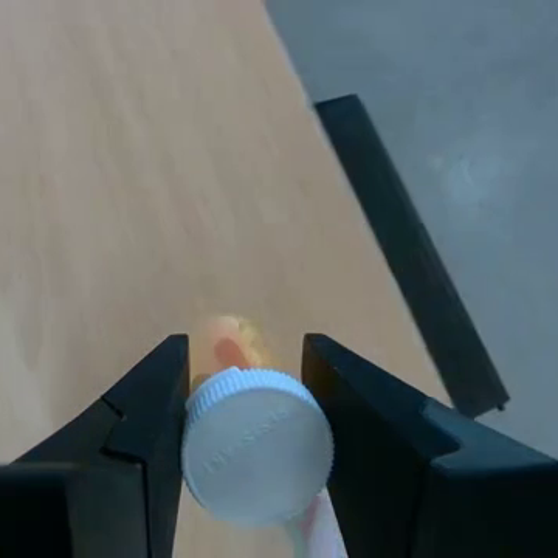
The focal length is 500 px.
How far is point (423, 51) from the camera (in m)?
1.13
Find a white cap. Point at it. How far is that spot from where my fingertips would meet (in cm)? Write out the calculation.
Where the fingertips would meet: pixel (259, 358), depth ≈ 10.9 cm
White cap: pixel (256, 439), depth ≈ 8.4 cm
Ahead = object depth − fingertip depth = 8.4 − 10.9 = -2.5 cm
Right of the fingertips ≈ -0.3 cm
Down from the fingertips ≈ 0.9 cm
Total distance = √(ahead² + right² + down²) = √((-2.5)² + (-0.3)² + 0.9²) = 2.7 cm
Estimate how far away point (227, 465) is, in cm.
8.4
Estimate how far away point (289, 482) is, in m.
0.09
